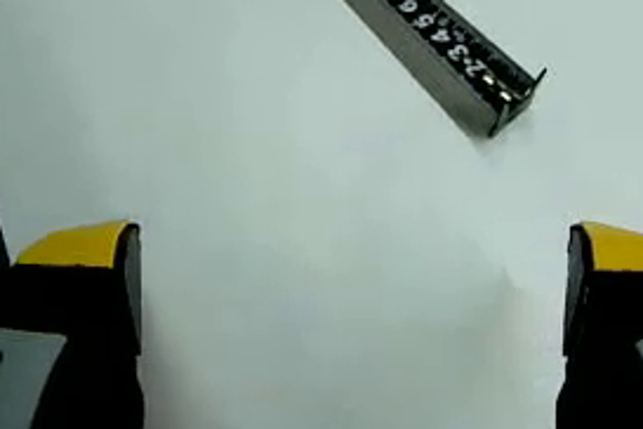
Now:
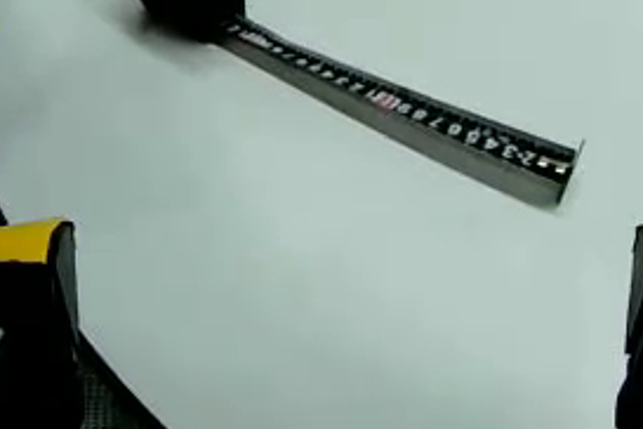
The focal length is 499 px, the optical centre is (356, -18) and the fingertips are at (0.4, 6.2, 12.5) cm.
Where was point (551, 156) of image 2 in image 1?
[502, 76]
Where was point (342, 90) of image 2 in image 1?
out of view
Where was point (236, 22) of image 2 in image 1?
out of view
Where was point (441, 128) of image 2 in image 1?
[395, 0]
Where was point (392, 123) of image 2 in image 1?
out of view
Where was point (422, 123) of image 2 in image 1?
out of view
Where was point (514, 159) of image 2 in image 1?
[459, 63]
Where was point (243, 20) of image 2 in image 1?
out of view
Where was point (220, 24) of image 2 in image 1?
out of view
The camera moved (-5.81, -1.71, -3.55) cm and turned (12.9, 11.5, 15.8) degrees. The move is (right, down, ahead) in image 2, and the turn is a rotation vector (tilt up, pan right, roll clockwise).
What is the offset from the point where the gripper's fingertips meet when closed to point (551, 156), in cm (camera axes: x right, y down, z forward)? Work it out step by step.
Match in image 1: (502, 76)
Lens distortion: too large to triangulate
Depth by eye ≈ 21.1 cm
Right of the camera ≈ 9.1 cm
Down from the camera ≈ 8.1 cm
From the fingertips = (right, down, depth) - fingertips = (9.1, 8.1, 21.1) - (0.4, 6.2, 12.5) = (8.7, 1.9, 8.6) cm
Between the fingers? no
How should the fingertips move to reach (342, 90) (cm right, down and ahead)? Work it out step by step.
Match in image 1: out of view, so can't triangulate
Depth by eye ≈ 26.6 cm
Right of the camera ≈ -0.7 cm
Down from the camera ≈ 5.9 cm
From the fingertips = (right, down, depth) - fingertips = (-0.7, 5.9, 26.6) - (0.4, 6.2, 12.5) = (-1.1, -0.3, 14.1) cm
Between the fingers? no
